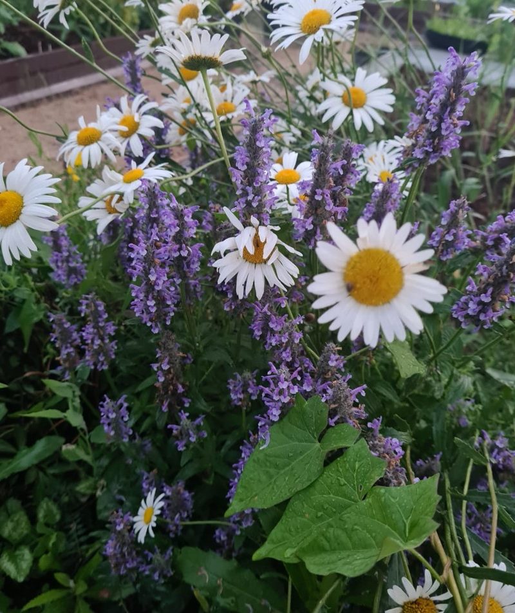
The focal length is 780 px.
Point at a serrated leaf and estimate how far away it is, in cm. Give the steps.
Location: (323, 502)
Edge pixels: (255, 559), (373, 456)
Size in the image = sqrt((373 - 255)**2 + (559 - 456)**2) = 157 px
Real size ~ 6.8 cm
Depth = focal length * real size / size in the image = 780 * 6.8 / 157 = 33.8 cm
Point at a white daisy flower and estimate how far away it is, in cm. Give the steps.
Location: (374, 281)
Edge pixels: (319, 259), (440, 301)
Size in the image = sqrt((440 - 319)**2 + (301 - 259)**2) = 128 px
Real size ~ 4.9 cm
Depth = focal length * real size / size in the image = 780 * 4.9 / 128 = 29.9 cm
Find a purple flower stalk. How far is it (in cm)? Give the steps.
Location: (441, 110)
Edge pixels: (416, 167), (474, 52)
Size in the image = sqrt((474 - 416)**2 + (167 - 52)**2) = 129 px
Real size ~ 6.1 cm
Depth = focal length * real size / size in the image = 780 * 6.1 / 129 = 36.9 cm
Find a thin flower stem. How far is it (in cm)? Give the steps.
Location: (215, 120)
Edge pixels: (204, 69), (231, 180)
Size in the image = sqrt((231 - 204)**2 + (180 - 69)**2) = 114 px
Real size ~ 5.4 cm
Depth = focal length * real size / size in the image = 780 * 5.4 / 114 = 36.9 cm
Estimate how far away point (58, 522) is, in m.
0.472
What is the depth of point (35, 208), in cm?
36.4
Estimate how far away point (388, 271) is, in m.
0.297
